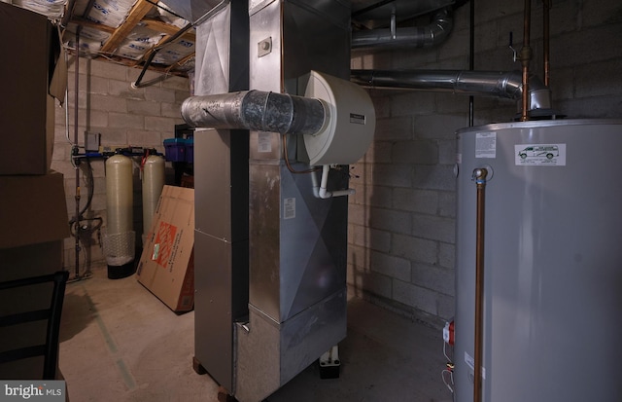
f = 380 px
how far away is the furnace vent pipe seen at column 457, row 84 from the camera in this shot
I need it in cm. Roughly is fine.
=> 183 centimeters.
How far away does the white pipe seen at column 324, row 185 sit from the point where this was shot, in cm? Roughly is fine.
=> 158 centimeters.
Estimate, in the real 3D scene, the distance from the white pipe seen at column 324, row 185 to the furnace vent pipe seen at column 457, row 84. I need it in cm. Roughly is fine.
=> 86 centimeters.
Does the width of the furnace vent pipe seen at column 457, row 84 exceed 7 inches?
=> No.
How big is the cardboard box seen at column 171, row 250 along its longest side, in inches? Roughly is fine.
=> 34 inches.
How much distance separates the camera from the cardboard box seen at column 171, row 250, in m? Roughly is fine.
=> 2.73 meters.
